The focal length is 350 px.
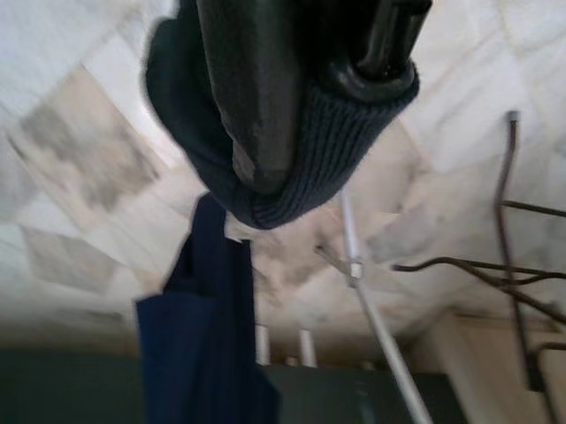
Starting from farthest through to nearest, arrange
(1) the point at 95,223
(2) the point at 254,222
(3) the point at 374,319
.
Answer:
(1) the point at 95,223 → (3) the point at 374,319 → (2) the point at 254,222

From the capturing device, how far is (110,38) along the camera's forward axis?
722mm

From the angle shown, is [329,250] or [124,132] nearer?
[124,132]

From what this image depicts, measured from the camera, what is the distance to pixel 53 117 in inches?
32.10

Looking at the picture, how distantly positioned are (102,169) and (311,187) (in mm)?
968

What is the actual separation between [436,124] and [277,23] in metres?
0.93

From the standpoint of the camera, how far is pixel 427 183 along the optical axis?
1003 mm

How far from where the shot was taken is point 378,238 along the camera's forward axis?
3.707 ft

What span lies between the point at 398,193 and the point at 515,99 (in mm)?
368

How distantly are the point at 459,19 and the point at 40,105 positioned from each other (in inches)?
37.13

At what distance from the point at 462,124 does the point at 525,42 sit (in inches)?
8.34

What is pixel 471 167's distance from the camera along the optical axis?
0.99 m

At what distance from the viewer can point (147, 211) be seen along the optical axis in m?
1.01

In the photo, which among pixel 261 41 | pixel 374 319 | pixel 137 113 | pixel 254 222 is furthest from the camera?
pixel 137 113

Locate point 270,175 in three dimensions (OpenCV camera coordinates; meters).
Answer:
(-0.003, -0.009, 0.073)

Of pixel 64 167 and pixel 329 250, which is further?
pixel 329 250

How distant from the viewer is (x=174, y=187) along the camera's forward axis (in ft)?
3.16

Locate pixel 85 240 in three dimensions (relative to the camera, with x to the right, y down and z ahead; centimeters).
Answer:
(-60.4, 6.8, 106.8)

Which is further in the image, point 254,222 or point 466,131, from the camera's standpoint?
point 466,131

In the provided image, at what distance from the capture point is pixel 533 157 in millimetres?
996

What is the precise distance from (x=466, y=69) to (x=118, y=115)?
0.82 metres

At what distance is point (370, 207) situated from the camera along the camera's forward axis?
1.04 m

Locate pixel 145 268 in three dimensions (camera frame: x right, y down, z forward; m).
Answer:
(-0.460, 0.166, 1.171)
